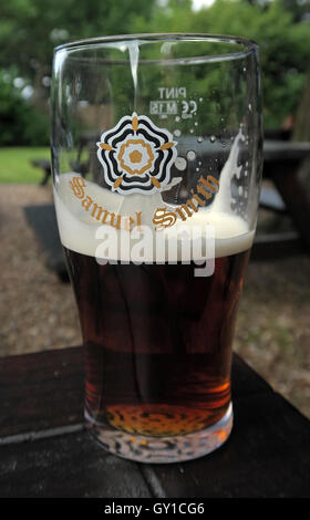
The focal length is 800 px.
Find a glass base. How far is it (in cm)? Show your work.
Position in the image: (163, 444)
Edge pixels: (101, 444), (226, 439)
Apparent size = sqrt((226 - 101)^2 + (444 - 439)^2) = 125 px
Actual size ≈ 5.3 cm
Distance from the camera = focal length * actual size / apparent size = 800 * 5.3 / 125 = 33.9 cm
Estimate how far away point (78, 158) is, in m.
0.33
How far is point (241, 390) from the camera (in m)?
0.39
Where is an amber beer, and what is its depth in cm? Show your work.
Position in the image: (157, 341)
Edge pixels: (153, 266), (162, 434)
Apparent size = sqrt((162 - 153)^2 + (434 - 266)^2) = 168 px
Actual size ≈ 7.0 cm
Distance from the camera = focal length * actual size / apparent size = 800 * 7.0 / 168 = 33.3 cm
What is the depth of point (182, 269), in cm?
31.8
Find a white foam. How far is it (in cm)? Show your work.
Position in the image: (141, 215)
Edge pixels: (57, 210), (251, 235)
Apparent size = sqrt((251 - 57)^2 + (235 - 210)^2) = 196 px
Actual size ≈ 7.9 cm
Distance from the camera = focal length * actual size / apparent size = 800 * 7.9 / 196 = 32.2 cm
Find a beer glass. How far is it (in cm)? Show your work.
Position in the image: (158, 227)
Edge pixels: (155, 34), (158, 459)
Apparent size = sqrt((158 - 155)^2 + (459 - 34)^2) = 425 px
Actual size ≈ 17.1 cm
Distance from the camera = focal length * actual size / apparent size = 800 * 17.1 / 425 = 32.2 cm
